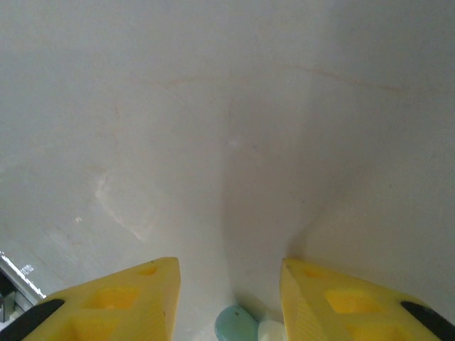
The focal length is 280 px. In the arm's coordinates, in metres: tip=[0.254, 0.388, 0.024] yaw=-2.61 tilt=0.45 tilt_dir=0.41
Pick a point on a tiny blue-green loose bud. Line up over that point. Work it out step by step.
Tiny blue-green loose bud: at (237, 323)
Spot straight below the gripper: (241, 253)
Error right in the image ≈ 0.002 m
Error up in the image ≈ -0.026 m
Image right, in the arm's axes = (cos(yaw), sin(yaw)) = (cos(-2.61), sin(-2.61)) = (-0.862, -0.507)
Image up, in the arm's axes = (-sin(yaw), cos(yaw)) = (0.507, -0.862)
Move = error right · image right + error up · image up = 0.002 · (-0.862, -0.507) + (-0.026) · (0.507, -0.862) = (-0.015, 0.021) m
Target = tip + move = (0.254, 0.388) + (-0.015, 0.021) = (0.239, 0.409) m
Length of the move = √((-0.015)² + 0.021²) = 0.026 m
Lined up already (within 0.02 m)? 0.026 ≥ 0.02, so no
